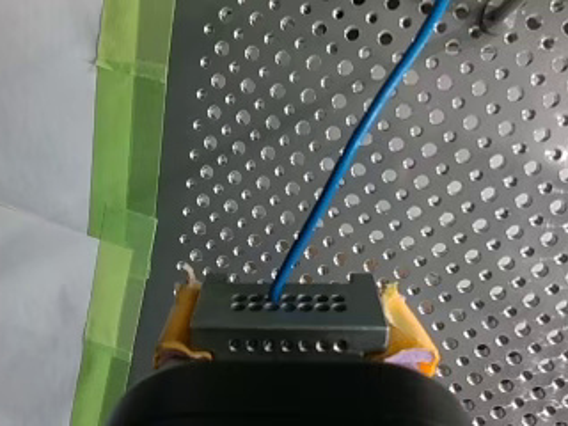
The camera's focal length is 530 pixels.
**So how far away from us is the spot at <68, 215> in this picture in centimetres? No need to be exact.**
~39 cm

**Depth estimate for the spot at <494, 84>, please. Report lengths in centimetres. No need to be exact.**
~32 cm

**Camera distance of the spot at <536, 235> in centimetres? No need to be exact.**
~33 cm

**Need depth of the spot at <78, 247> from the camera. Report lengths in centimetres. No need to be exact.**
~39 cm

**What's the range from the camera to the spot at <55, 370> in centimetres? No need to be exact.**
~42 cm

**Find the distance between the spot at <112, 300> and the camera. Report lengths in centimetres. No need to be exact.**
~39 cm

